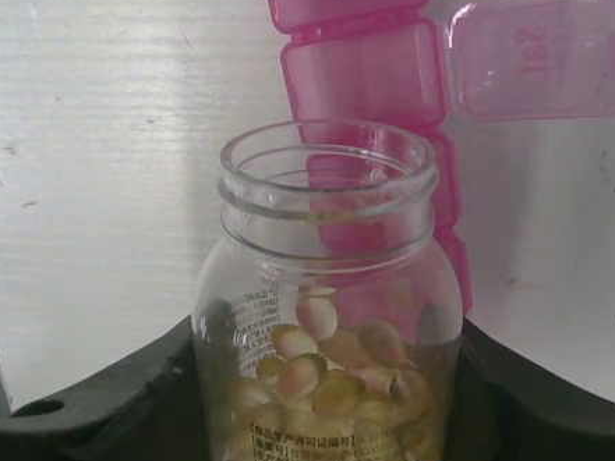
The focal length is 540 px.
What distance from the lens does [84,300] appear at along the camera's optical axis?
0.19m

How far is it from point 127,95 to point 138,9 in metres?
0.02

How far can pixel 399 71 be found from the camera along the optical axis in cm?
13.3

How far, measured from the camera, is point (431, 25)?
0.422 feet

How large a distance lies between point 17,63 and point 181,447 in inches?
4.99

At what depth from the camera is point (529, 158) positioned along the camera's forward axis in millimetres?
158

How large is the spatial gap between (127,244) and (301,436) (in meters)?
0.11

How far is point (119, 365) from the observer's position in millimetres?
96

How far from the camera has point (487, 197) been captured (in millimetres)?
163

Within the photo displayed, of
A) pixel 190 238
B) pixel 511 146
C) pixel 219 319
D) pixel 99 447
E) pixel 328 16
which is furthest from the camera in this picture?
pixel 190 238

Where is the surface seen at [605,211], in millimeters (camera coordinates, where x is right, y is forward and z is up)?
(91, 161, 6)

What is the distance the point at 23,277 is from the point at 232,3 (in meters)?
0.12

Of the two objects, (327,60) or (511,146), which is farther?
(511,146)

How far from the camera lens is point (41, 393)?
208mm

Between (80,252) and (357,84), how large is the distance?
11.0 cm

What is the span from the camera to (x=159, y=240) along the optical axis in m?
0.18

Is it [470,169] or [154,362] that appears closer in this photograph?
[154,362]

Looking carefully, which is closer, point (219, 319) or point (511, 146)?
point (219, 319)

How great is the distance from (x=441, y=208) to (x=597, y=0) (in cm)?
6.0

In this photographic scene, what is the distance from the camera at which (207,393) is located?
0.10m

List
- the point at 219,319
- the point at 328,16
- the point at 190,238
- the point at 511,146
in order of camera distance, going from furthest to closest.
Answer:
the point at 190,238 > the point at 511,146 > the point at 328,16 > the point at 219,319

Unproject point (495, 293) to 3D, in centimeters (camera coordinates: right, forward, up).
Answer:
(6.2, 17.5, -2.1)

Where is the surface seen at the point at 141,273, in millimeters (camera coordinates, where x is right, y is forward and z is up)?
(-56, 185, -15)
